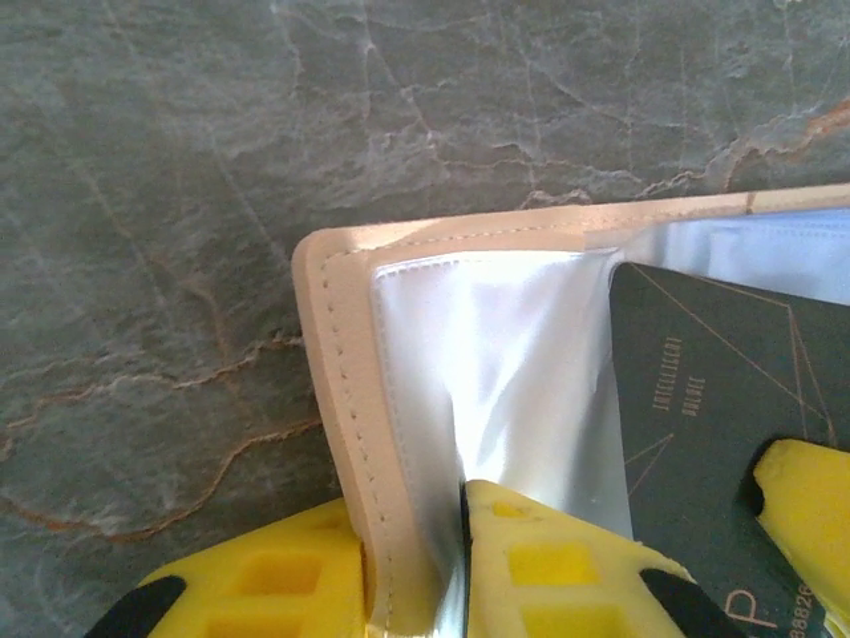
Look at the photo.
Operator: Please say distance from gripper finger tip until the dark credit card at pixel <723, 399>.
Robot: Roughly 6.3 cm
